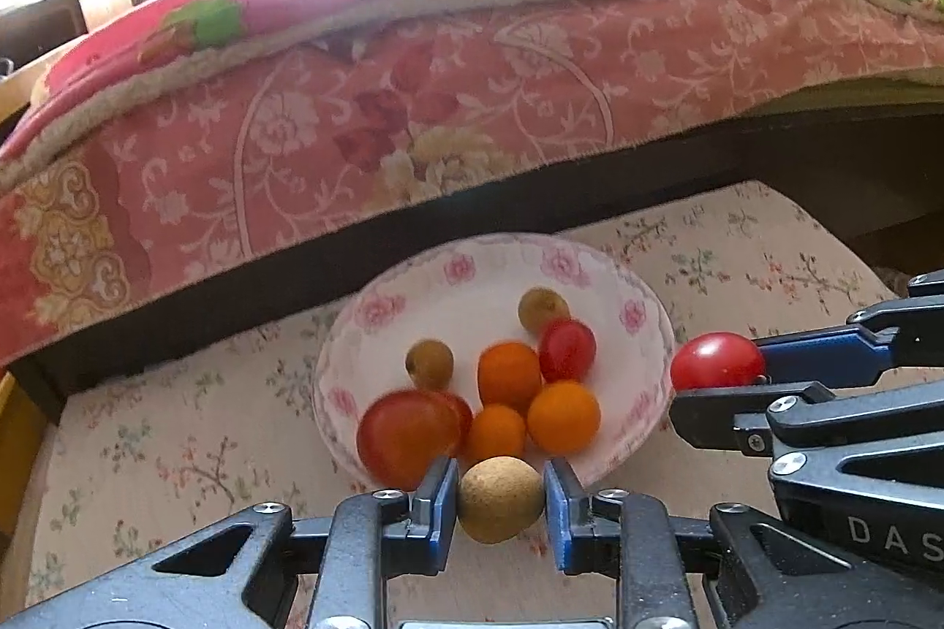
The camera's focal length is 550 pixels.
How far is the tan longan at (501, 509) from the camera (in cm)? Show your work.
Actual size ≈ 2.3 cm
Edges: (495, 457), (505, 541)
Apparent size = sqrt((505 - 495)^2 + (541 - 457)^2) = 85 px
Distance = focal length * actual size / apparent size = 550 * 2.3 / 85 = 14.9 cm
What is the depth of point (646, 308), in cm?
27.8
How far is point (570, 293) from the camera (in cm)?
31.6
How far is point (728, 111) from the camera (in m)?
0.359
